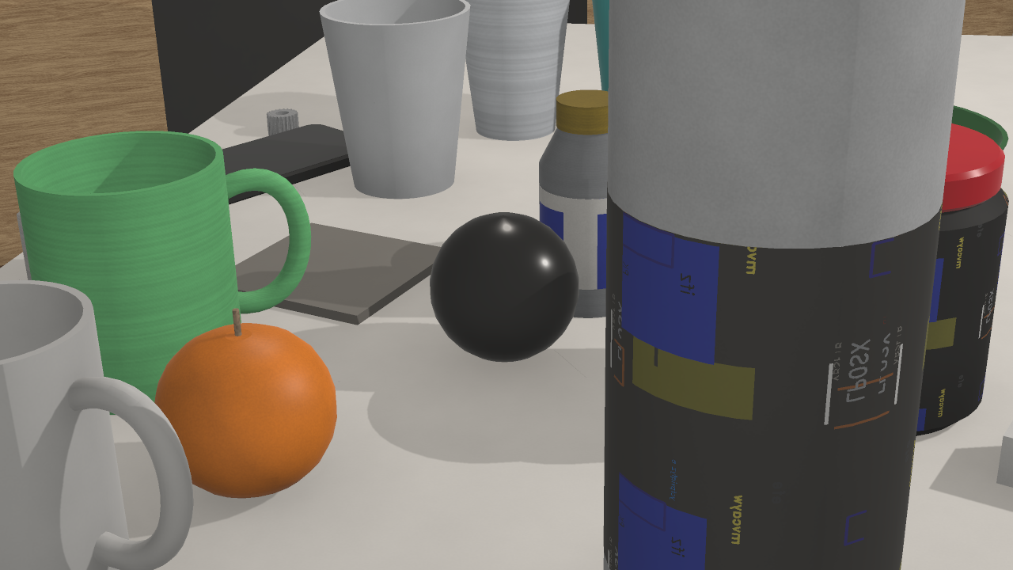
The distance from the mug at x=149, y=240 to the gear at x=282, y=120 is 38.6cm.
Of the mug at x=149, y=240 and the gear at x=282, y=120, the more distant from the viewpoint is the gear.
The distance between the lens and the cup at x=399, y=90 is 78.2cm.
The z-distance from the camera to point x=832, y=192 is 32.2cm.
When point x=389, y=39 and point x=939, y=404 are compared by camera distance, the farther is point x=389, y=39.
